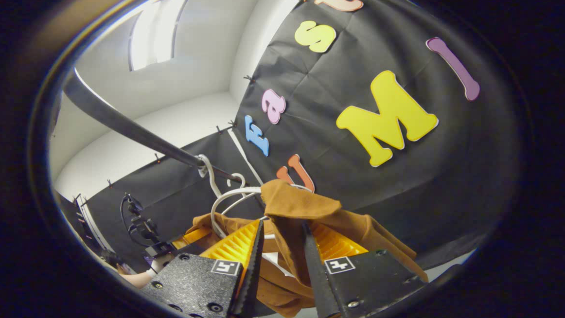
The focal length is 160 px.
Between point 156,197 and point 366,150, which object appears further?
point 156,197

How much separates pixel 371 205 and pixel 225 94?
2.579 meters

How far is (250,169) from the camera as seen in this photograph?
4.176 ft

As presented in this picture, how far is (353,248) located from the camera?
0.080m

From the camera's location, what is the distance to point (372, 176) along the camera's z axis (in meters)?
0.589

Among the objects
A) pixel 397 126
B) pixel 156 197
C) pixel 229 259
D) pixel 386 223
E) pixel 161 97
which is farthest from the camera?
pixel 161 97

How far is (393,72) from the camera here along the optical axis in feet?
1.241

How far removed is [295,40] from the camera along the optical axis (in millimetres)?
631

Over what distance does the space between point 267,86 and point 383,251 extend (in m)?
1.071

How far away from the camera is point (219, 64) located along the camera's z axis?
170.4cm

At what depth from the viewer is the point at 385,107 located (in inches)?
18.22

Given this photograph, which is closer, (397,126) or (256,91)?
(397,126)

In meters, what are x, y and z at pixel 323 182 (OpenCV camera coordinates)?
(0.221, 0.141, 0.812)

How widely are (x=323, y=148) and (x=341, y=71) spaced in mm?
426

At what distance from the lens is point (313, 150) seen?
2.632ft

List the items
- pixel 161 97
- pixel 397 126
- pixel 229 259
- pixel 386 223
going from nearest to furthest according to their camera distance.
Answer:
pixel 229 259 < pixel 397 126 < pixel 386 223 < pixel 161 97

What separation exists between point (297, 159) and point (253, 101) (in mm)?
599

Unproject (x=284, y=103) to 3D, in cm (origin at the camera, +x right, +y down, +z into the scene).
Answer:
(1.1, -37.2, 86.8)

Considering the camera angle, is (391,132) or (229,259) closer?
(229,259)

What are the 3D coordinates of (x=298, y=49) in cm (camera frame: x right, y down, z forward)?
(9.0, -67.5, 65.3)

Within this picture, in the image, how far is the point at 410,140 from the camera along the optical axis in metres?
0.427

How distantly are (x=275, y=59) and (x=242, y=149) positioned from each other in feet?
3.011

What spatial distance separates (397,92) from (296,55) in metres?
0.579
